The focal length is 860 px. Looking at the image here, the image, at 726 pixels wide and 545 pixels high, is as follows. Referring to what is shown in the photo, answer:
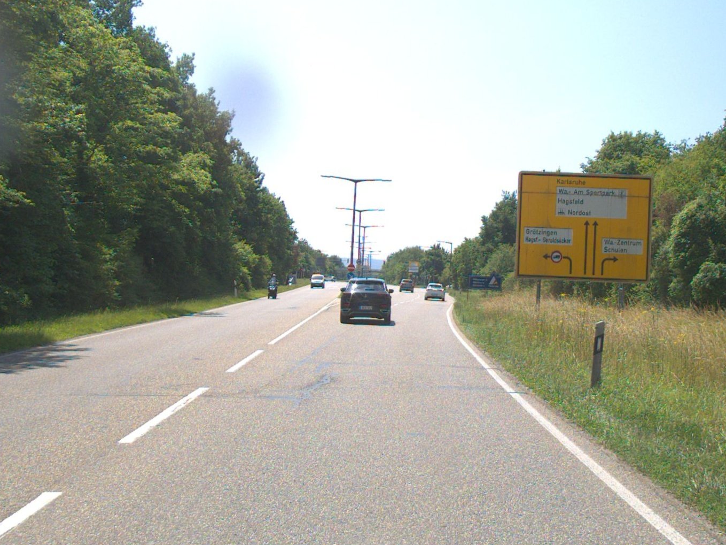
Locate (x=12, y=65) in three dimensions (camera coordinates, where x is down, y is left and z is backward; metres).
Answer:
(-4.50, 8.00, -20.14)

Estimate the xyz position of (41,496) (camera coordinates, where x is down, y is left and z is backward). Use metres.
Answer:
(1.47, 2.23, -6.08)

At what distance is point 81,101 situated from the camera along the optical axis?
3487 cm

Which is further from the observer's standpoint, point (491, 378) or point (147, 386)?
point (491, 378)

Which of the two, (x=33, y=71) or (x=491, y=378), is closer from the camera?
(x=491, y=378)

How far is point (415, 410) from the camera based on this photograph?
10.1m

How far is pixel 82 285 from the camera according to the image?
34.4m

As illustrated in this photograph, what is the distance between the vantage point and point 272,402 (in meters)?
10.7

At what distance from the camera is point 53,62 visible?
20256mm

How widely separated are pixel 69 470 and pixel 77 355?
34.0 feet

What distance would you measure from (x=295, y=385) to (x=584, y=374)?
481 centimetres

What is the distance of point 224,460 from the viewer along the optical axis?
735cm

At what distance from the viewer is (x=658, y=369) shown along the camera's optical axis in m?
14.6

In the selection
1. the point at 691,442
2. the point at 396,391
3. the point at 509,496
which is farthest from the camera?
the point at 396,391

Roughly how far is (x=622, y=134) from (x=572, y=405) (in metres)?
68.4

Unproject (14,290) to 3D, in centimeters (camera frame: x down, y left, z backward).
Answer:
(49, 997, -2517)

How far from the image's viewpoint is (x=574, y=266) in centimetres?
2606

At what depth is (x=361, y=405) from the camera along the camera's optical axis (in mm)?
10569

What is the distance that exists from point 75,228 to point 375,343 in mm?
16319

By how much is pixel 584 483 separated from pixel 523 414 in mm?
3425

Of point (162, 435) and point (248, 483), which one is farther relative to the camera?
point (162, 435)

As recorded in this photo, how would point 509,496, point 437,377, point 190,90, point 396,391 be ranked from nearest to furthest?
point 509,496 < point 396,391 < point 437,377 < point 190,90

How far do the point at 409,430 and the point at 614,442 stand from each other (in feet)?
6.82
